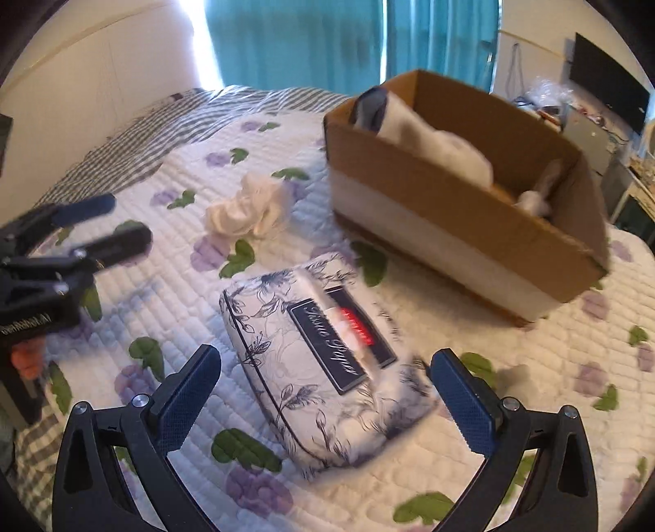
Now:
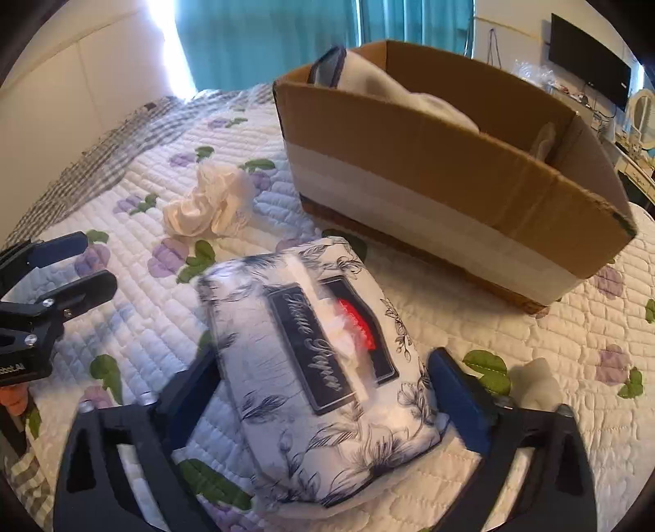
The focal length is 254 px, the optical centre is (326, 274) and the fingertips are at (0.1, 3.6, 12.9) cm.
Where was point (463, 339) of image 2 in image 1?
[459, 342]
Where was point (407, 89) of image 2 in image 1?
[432, 127]
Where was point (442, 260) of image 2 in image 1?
[447, 277]
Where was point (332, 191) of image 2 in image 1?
[363, 212]
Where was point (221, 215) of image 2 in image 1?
[262, 219]
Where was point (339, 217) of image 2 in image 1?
[367, 232]
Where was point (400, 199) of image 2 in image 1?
[419, 227]
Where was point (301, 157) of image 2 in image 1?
[340, 181]
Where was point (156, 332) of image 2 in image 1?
[201, 320]
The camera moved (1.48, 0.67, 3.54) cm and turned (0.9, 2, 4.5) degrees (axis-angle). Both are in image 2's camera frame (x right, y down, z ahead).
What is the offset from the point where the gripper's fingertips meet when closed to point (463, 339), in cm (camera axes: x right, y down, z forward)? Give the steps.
In image 1: (459, 342)
Lens distortion: too large to triangulate
Estimated depth ≈ 13.8 cm
Right of the camera ≈ 8.5 cm
Down from the camera ≈ 4.0 cm
From the fingertips = (right, down, depth) − fingertips = (8.5, 4.0, 13.8) − (0.1, 3.6, 12.9) = (8.4, 0.4, 0.9) cm
Between the fingers? no
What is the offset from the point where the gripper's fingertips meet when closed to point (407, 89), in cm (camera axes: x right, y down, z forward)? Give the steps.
In image 1: (432, 127)
Lens distortion: too large to triangulate
Estimated depth ≈ 21.0 cm
Right of the camera ≈ 8.7 cm
Down from the camera ≈ -20.1 cm
From the fingertips = (right, down, depth) − fingertips = (8.7, -20.1, 21.0) − (0.1, 3.6, 12.9) = (8.6, -23.7, 8.1) cm
Between the fingers? no
